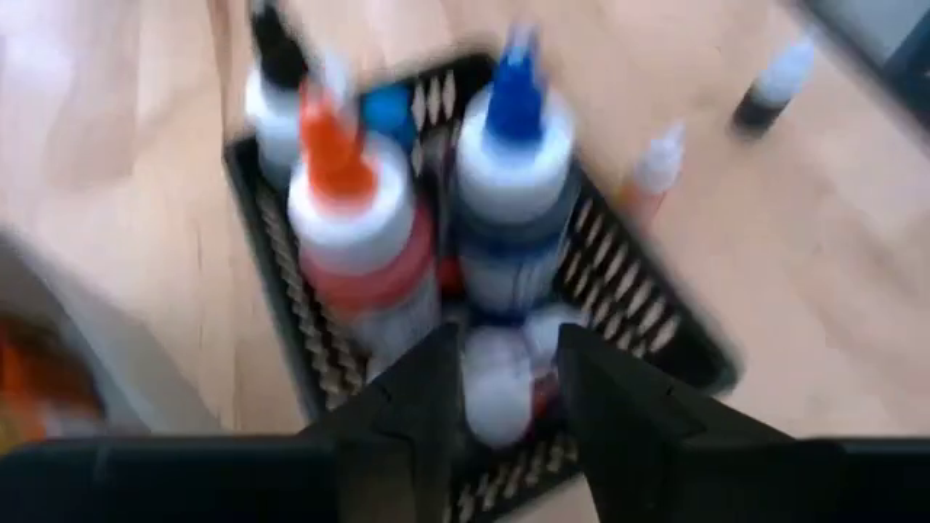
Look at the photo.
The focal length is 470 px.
From the camera's view, does putting your hand on the left side of the small orange bottle seen at [654, 169] and pushing move the small orange bottle seen at [654, 169] toward the small white bottle seen at [487, 414]?

No

To drop the small orange bottle seen at [654, 169] out of the shot soonest, which way should the camera pan, left or right?

Left

